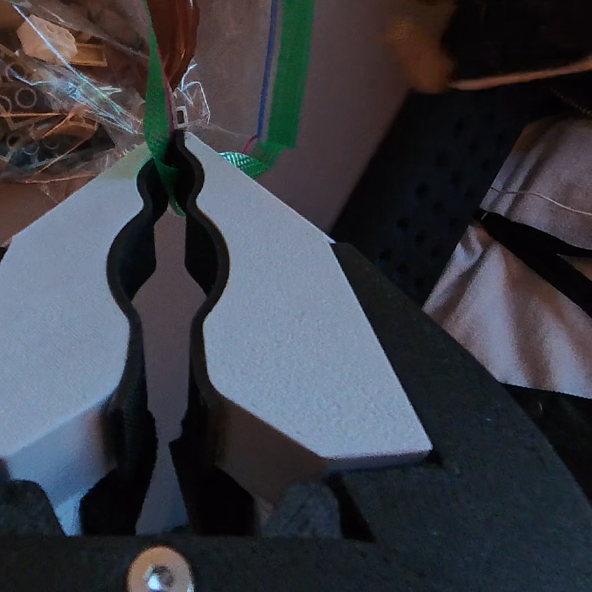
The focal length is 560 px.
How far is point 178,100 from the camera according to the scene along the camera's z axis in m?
0.16

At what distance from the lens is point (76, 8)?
11.9 cm

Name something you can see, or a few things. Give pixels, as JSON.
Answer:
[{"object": "clear plastic bag", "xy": [15, 58]}]

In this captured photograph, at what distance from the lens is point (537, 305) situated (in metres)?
0.37

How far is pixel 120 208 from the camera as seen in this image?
0.323 ft

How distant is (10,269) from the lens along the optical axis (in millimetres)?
84

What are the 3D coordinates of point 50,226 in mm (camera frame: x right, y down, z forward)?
(-44, -12, 93)

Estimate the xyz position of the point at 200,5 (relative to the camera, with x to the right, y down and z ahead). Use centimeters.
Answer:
(-3.0, -9.2, 16.1)

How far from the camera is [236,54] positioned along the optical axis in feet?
0.48

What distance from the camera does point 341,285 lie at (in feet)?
0.30

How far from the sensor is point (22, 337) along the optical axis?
0.07 meters
